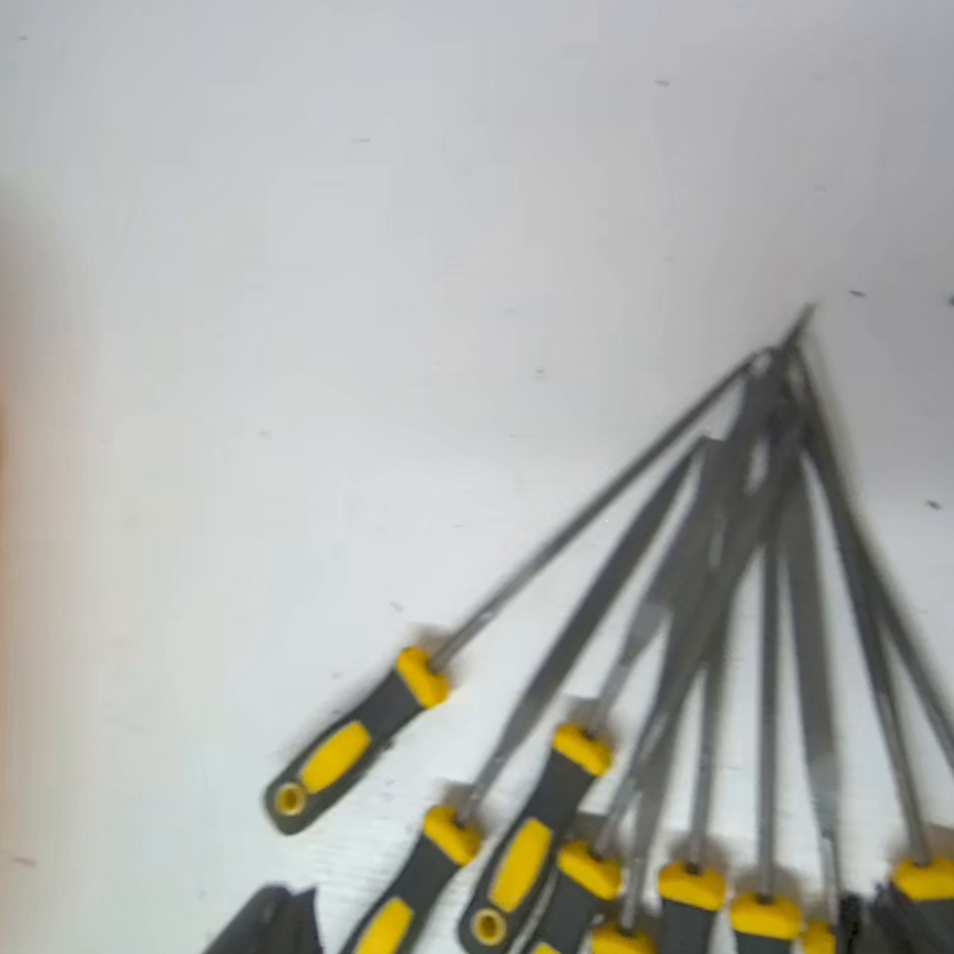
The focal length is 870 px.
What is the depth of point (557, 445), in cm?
23.5
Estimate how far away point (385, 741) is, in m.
0.237
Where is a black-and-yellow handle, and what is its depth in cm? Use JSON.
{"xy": [318, 777], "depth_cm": 23.5}
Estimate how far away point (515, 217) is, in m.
0.241
